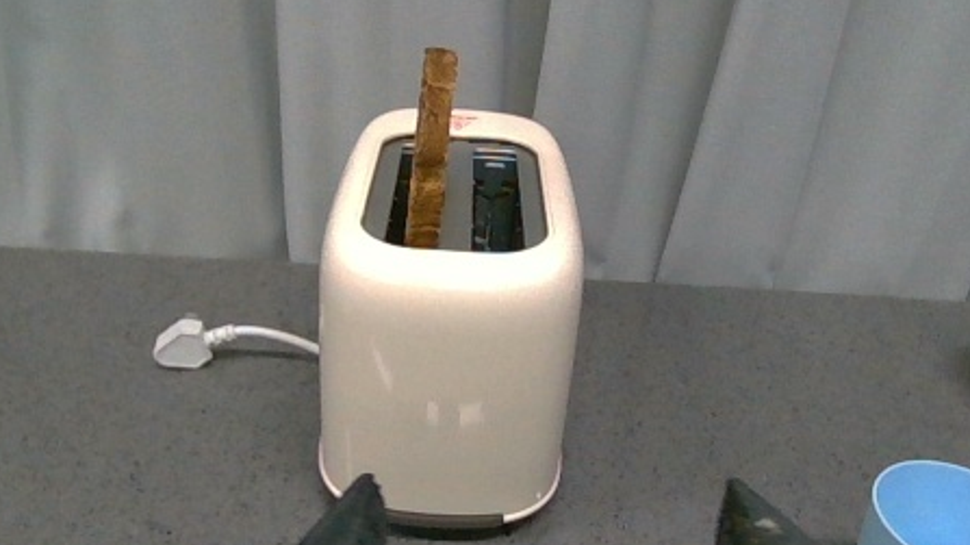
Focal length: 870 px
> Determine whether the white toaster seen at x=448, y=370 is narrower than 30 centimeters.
Yes.
